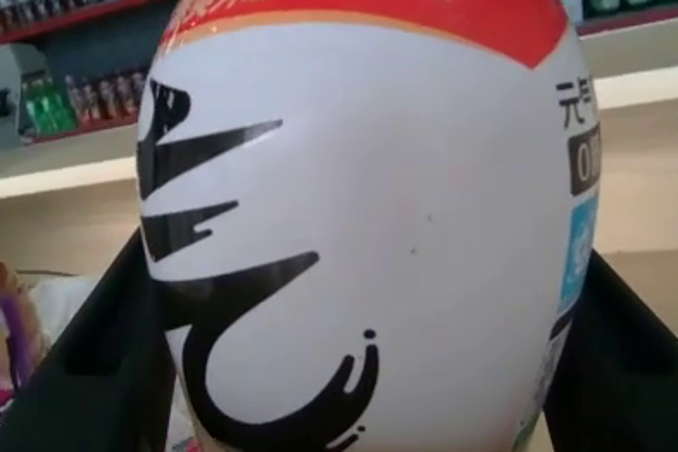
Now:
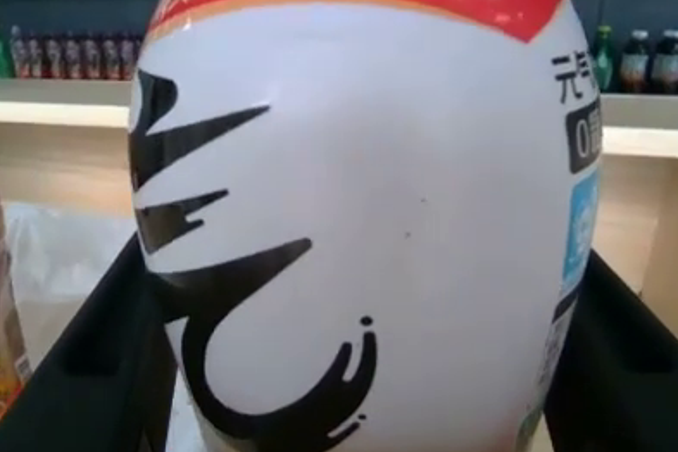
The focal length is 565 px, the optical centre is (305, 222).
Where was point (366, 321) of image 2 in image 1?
moved
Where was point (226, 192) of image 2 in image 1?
moved
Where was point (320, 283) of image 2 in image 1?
moved
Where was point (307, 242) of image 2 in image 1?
moved
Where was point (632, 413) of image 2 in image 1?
on the gripper
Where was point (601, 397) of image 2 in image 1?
on the gripper
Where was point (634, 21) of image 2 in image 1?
out of view
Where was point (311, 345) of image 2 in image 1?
moved
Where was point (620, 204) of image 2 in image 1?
out of view
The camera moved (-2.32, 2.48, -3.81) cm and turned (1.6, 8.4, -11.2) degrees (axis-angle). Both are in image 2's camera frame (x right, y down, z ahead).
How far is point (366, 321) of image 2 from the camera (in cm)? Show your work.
Same point in image 1: it moved, so can't triangulate
Depth ≈ 7.0 cm
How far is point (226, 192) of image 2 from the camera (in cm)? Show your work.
Same point in image 1: it moved, so can't triangulate
Depth ≈ 6.8 cm
